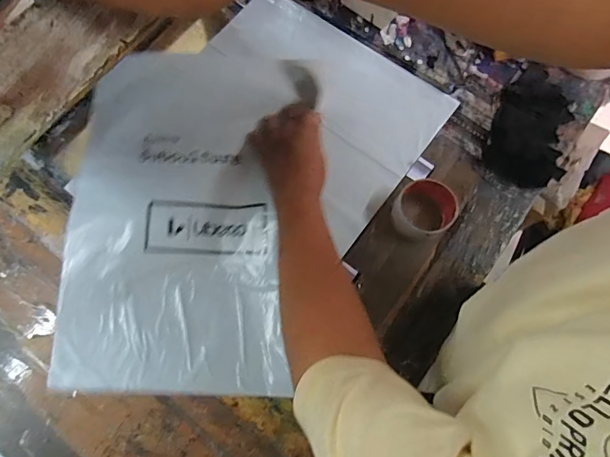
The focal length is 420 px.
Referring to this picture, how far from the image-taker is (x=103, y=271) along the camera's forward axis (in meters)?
0.577

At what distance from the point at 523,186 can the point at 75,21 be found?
65.7cm

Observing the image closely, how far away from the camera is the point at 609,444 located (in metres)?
0.186

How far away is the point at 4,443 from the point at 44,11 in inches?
22.69

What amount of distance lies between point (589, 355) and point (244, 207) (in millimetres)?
449

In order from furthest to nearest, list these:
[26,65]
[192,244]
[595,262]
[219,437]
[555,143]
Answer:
[555,143] > [192,244] > [219,437] > [595,262] > [26,65]

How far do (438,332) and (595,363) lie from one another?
380 millimetres

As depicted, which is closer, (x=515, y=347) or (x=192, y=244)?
(x=515, y=347)

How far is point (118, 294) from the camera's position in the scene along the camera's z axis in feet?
1.880

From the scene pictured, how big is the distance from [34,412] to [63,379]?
0.053 metres

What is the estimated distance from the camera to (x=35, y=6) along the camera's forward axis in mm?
175

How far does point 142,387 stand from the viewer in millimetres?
544

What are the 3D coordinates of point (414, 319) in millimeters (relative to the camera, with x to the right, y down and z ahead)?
(153, 128, 602)

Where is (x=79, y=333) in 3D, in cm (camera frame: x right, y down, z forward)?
(-31.4, 14.6, 55.7)

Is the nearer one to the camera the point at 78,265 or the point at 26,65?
the point at 26,65

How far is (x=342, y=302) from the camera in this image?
390 mm

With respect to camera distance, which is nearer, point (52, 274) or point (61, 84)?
point (61, 84)

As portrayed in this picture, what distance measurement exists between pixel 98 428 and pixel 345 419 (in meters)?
0.407

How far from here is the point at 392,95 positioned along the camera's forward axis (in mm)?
695

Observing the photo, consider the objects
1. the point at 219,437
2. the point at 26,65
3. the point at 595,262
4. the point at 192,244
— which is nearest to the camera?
the point at 26,65

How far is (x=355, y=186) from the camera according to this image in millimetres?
660

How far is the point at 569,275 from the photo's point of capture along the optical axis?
0.310m

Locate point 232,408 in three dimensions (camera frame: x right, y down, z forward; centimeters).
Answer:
(-9.7, 24.0, 54.9)
